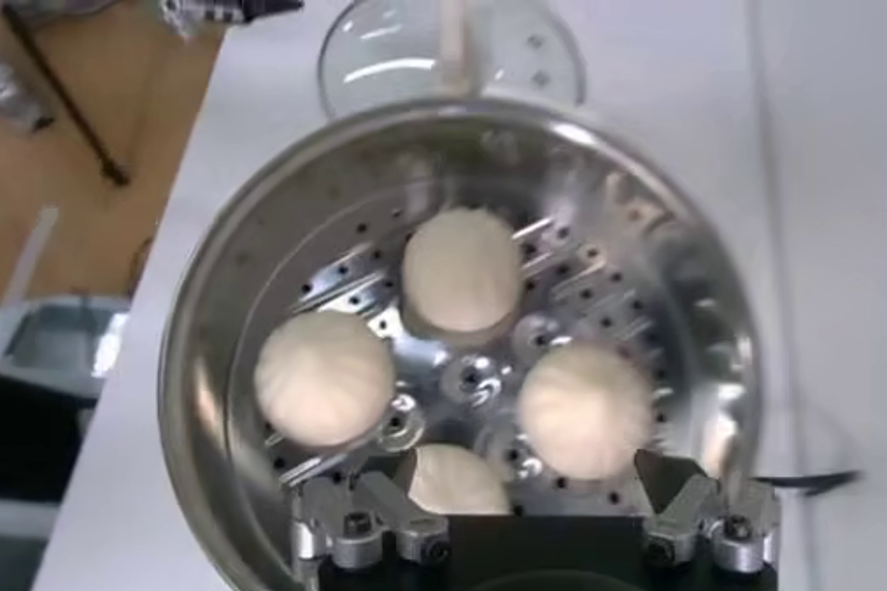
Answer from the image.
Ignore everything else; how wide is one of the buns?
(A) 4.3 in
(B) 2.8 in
B
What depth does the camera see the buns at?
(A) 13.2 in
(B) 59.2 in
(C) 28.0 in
A
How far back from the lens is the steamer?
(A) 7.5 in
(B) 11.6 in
B
